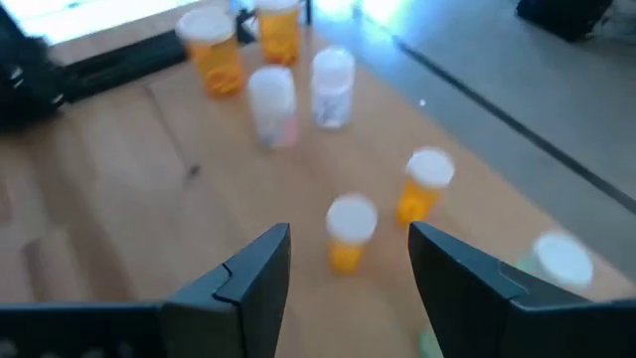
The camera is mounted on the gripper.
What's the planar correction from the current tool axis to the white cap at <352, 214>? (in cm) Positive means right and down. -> 0.4, 2.2
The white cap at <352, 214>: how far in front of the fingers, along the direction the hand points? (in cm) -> 5.9
